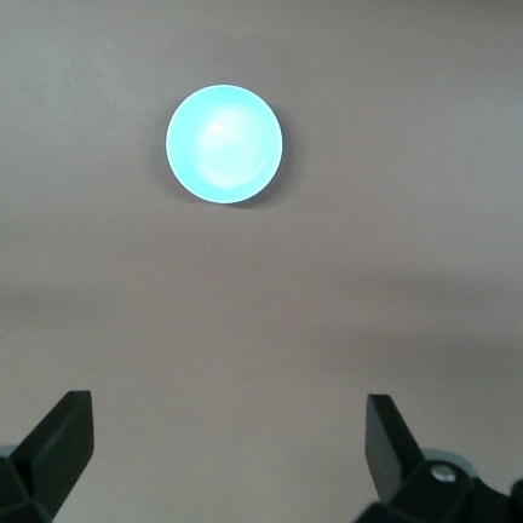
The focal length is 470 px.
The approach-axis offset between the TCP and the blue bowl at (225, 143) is 37.1 cm.
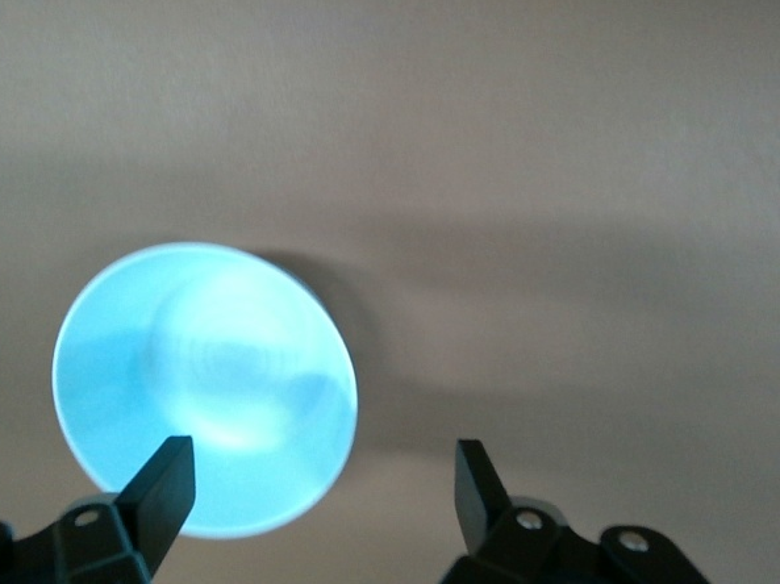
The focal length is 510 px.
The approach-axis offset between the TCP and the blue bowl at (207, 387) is 7.4 cm.
